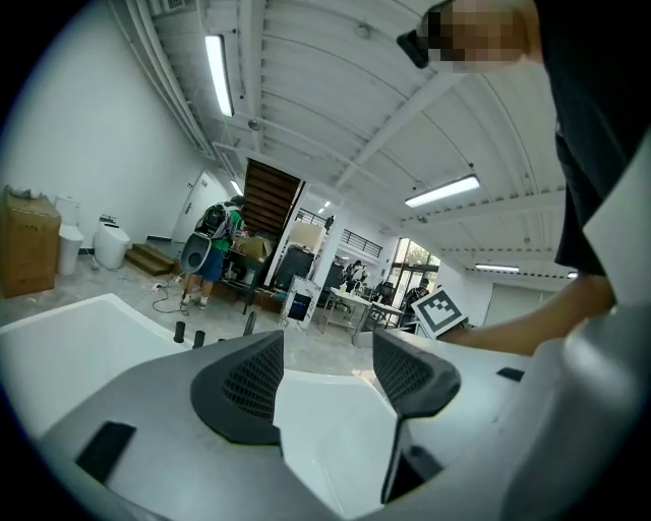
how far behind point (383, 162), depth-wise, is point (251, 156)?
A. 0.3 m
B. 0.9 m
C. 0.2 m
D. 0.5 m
D. 0.5 m
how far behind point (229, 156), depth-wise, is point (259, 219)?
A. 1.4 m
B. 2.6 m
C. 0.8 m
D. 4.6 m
A. 1.4 m
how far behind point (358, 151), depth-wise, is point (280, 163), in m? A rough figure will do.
0.6 m
